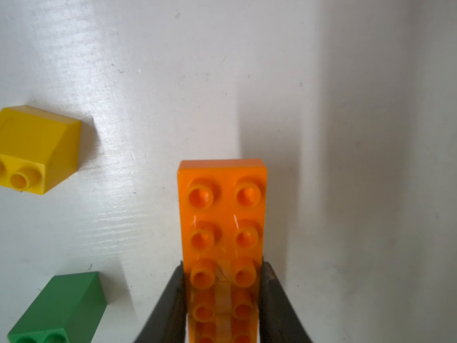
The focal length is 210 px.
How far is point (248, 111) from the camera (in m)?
0.131
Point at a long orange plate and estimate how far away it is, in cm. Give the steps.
Location: (222, 207)
Edge pixels: (183, 254), (262, 254)
Size in pixels = 262 - 183 = 79 px
True size ≈ 3.2 cm
Distance = focal length · true size / size in pixels = 210 · 3.2 / 79 = 8.5 cm
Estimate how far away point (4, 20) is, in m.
0.106
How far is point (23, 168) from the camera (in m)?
0.101
